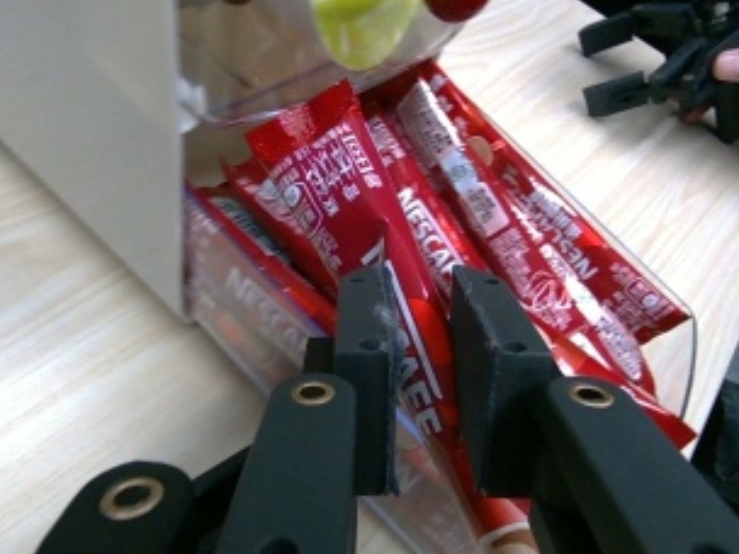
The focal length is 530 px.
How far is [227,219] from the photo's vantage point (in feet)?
0.510

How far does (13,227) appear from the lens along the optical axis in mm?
210

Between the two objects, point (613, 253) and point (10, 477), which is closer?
point (10, 477)

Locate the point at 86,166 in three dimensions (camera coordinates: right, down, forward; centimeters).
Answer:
(-8.9, -3.5, 16.6)

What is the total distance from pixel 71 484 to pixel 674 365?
26.1 centimetres

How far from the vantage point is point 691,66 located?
0.350 metres

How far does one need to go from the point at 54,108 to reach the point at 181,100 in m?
0.067

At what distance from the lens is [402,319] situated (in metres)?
0.106

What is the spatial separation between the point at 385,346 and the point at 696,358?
251 millimetres

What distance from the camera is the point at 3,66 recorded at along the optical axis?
6.58 inches

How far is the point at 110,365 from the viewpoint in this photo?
0.189m

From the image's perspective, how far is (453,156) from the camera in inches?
6.87

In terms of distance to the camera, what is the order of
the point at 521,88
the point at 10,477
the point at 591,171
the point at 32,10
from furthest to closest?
1. the point at 521,88
2. the point at 591,171
3. the point at 10,477
4. the point at 32,10

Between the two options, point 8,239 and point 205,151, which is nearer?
point 205,151

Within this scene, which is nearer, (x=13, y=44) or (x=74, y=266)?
(x=13, y=44)

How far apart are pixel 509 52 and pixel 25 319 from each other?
1.220 feet

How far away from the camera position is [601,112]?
14.84 inches

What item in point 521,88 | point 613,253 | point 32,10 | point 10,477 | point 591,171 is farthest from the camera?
point 521,88

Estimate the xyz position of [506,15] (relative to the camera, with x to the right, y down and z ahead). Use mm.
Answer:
(116, -222, 444)

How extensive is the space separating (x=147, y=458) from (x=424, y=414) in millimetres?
118

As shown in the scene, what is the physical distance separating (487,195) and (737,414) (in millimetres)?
273

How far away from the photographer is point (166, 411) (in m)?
0.185

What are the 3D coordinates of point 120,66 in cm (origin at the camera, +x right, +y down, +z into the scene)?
(-5.7, -4.8, 12.1)
